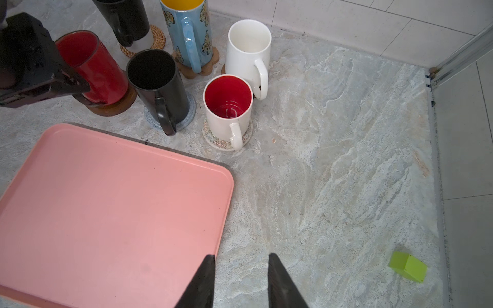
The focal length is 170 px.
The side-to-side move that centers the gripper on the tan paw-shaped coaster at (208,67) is 0.065 m to the left.
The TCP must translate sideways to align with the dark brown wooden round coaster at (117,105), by 0.246 m to the left.
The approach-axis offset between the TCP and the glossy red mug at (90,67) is 0.262 m.
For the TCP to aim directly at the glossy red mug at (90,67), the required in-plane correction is 0.236 m to the left and 0.095 m up.
